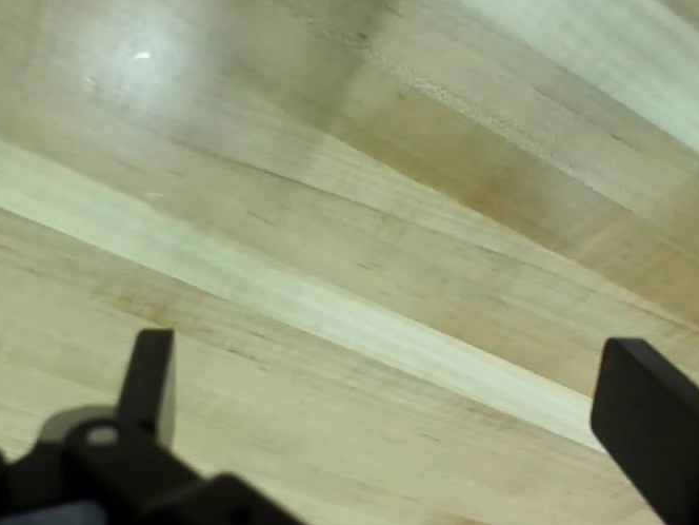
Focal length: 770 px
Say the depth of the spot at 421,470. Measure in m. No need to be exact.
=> 0.37 metres
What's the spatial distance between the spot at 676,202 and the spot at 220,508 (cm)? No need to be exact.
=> 22 centimetres
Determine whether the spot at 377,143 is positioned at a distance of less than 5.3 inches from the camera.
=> no
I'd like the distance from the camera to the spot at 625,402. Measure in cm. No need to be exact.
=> 16 centimetres
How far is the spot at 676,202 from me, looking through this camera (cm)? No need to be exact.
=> 27 centimetres
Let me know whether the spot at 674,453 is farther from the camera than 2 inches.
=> yes
